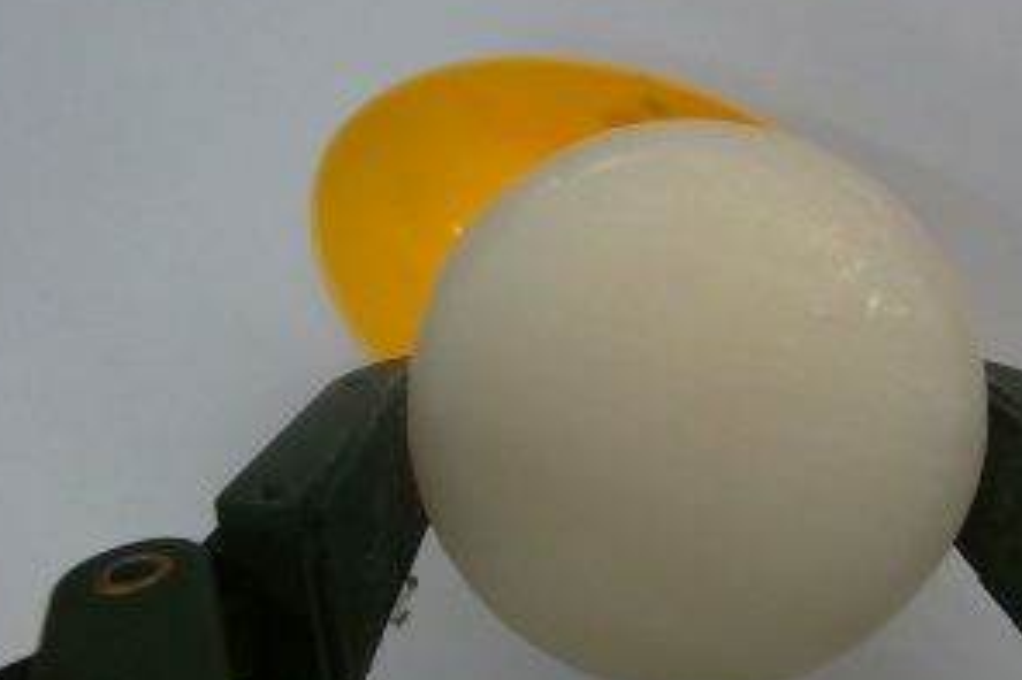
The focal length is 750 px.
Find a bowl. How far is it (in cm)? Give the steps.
Location: (412, 195)
Edge pixels: (323, 268), (630, 69)
Apparent size = √((630 − 323)² + (268 − 69)²) = 366 px
Real size ≈ 7.0 cm
Distance = focal length × real size / apparent size = 750 × 7.0 / 366 = 14.3 cm
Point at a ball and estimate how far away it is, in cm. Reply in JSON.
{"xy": [695, 402], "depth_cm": 7.9}
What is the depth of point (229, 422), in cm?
20.7
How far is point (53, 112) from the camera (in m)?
0.245
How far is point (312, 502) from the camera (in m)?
0.067
